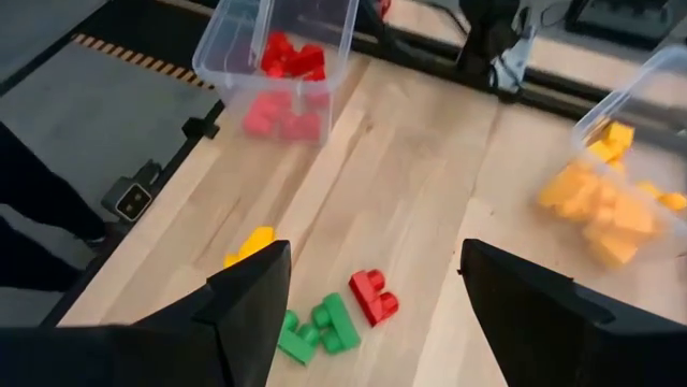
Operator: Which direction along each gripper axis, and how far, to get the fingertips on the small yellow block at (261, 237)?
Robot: Using the gripper's own axes, the move from the fingertips to the small yellow block at (261, 237) is 4.7 in left, 5.9 in down and 11.8 in forward.
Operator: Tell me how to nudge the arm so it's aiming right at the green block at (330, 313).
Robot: Move the gripper 1.1 in left and 8.5 in down.
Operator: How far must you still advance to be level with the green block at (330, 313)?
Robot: It's 9.2 in.
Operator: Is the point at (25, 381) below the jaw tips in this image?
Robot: Yes.
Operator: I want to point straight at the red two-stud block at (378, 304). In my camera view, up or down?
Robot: Down.
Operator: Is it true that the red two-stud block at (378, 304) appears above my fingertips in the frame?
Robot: No.
